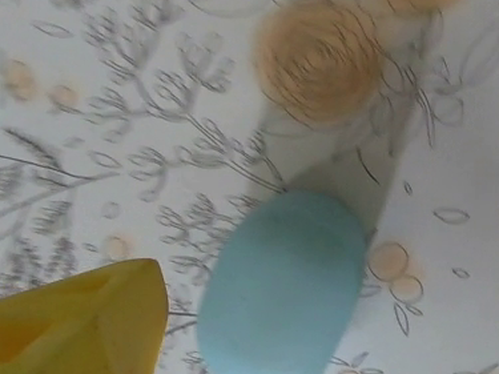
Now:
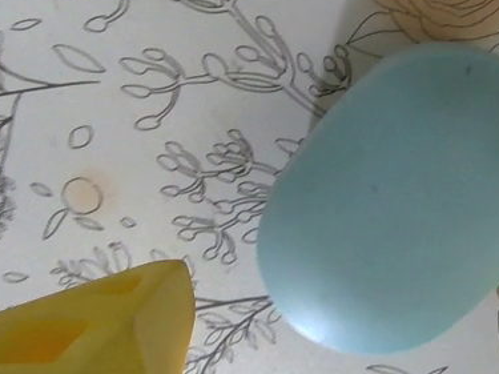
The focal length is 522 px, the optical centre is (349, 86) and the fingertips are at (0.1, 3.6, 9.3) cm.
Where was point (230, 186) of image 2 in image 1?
[204, 232]
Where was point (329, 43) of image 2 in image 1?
[250, 131]
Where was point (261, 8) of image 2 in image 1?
[206, 114]
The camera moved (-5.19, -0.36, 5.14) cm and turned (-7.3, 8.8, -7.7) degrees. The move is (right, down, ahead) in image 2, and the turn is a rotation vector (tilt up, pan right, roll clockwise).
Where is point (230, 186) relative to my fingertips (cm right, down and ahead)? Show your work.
Match in image 1: (204, 232)
Lens distortion: small
Without the rotation = (204, 232) rotated by (7.3, -8.8, 7.7) degrees = (103, 142)
Shift in x = 103 − 230 = -127 px
Pixels from centre = 103 − 349 = -246 px
Depth = (focal length × move right − pixels from centre × move ahead) / shift = (522 × (-5.19) − (-246) × 5.14) / (-127) = (-2709.18 − (-1264.44)) / (-127) = -1444.74 / (-127) = 11.4 cm
Right of the camera = (x − centre x) × depth / focal length = (230 − 349) × 11.4 / 522 = -2.6 cm
Down from the camera = (y − centre y) × depth / focal length = (186 − 86) × 11.4 / 522 = 2.2 cm
From the fingertips = (right, down, depth) − fingertips = (-2.6, 2.2, 11.4) − (0.1, 3.6, 9.3) = (-2.7, -1.4, 2.1) cm
Would the fingertips close on that exact spot? no
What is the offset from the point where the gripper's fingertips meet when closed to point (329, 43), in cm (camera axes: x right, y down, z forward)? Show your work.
Match in image 1: (250, 131)
Lens distortion: small
Without the rotation = (250, 131) rotated by (7.3, -8.8, 7.7) degrees = (163, 45)
Shift in x = 163 − 329 = -166 px
Pixels from centre = 163 − 349 = -186 px
Depth = (focal length × move right − pixels from centre × move ahead) / shift = (522 × (-5.19) − (-186) × 5.14) / (-166) = (-2709.18 − (-956.04)) / (-166) = -1753.14 / (-166) = 10.6 cm
Right of the camera = (x − centre x) × depth / focal length = (329 − 349) × 10.6 / 522 = -0.4 cm
Down from the camera = (y − centre y) × depth / focal length = (43 − 86) × 10.6 / 522 = -0.9 cm
From the fingertips = (right, down, depth) − fingertips = (-0.4, -0.9, 10.6) − (0.1, 3.6, 9.3) = (-0.5, -4.5, 1.3) cm
Would the fingertips close on that exact spot? no
